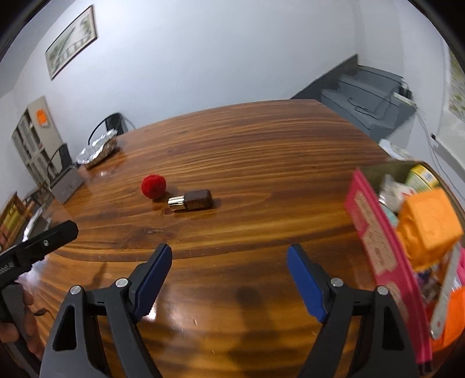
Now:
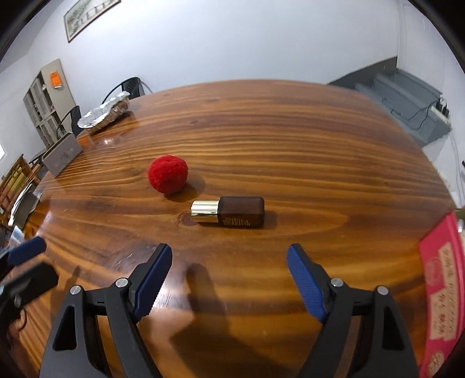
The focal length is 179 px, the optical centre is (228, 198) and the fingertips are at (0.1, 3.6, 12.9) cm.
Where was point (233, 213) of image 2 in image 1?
[192, 199]
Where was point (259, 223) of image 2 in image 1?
[209, 205]
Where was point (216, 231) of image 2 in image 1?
[185, 214]
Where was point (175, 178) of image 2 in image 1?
[158, 187]
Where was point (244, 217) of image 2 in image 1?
[198, 201]
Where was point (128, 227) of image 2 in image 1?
[130, 222]
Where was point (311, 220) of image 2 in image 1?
[244, 199]
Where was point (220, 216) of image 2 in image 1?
[185, 203]
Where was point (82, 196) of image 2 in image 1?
[92, 212]
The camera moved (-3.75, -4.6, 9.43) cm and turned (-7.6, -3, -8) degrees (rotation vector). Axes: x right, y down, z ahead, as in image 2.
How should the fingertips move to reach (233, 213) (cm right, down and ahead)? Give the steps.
Same point in image 1: (192, 199)
Lens distortion: small
With the camera's turn undone = (192, 199) rotated by (7.6, 3, 8) degrees = (203, 171)
Shift in y = 171 − 213 = -42 px
Pixels from centre = 171 − 198 = -27 px
Depth = (focal length × move down − pixels from centre × move ahead) / shift = (179 × (-4.6) − (-27) × 9.43) / (-42) = (-823.4 − (-254.61)) / (-42) = -568.79 / (-42) = 13.5 cm
Right of the camera = (x − centre x) × depth / focal length = (233 − 228) × 13.5 / 179 = 0.4 cm
Down from the camera = (y − centre y) × depth / focal length = (213 − 198) × 13.5 / 179 = 1.1 cm
Offset = (right, down, depth) − fingertips = (0.4, 1.1, 13.5) − (0.1, 3.6, 12.9) = (0.3, -2.5, 0.6) cm
Would the fingertips close on that exact spot? no
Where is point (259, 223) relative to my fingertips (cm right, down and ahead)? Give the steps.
Same point in image 1: (209, 205)
Lens distortion: small
With the camera's turn undone = (209, 205) rotated by (7.6, 3, 8) degrees = (219, 179)
Shift in y = 179 − 223 = -44 px
Pixels from centre = 179 − 198 = -19 px
Depth = (focal length × move down − pixels from centre × move ahead) / shift = (179 × (-4.6) − (-19) × 9.43) / (-44) = (-823.4 − (-179.17)) / (-44) = -644.23 / (-44) = 14.6 cm
Right of the camera = (x − centre x) × depth / focal length = (259 − 228) × 14.6 / 179 = 2.5 cm
Down from the camera = (y − centre y) × depth / focal length = (223 − 198) × 14.6 / 179 = 2.0 cm
Offset = (right, down, depth) − fingertips = (2.5, 2.0, 14.6) − (0.1, 3.6, 12.9) = (2.4, -1.6, 1.7) cm
Would the fingertips close on that exact spot? no
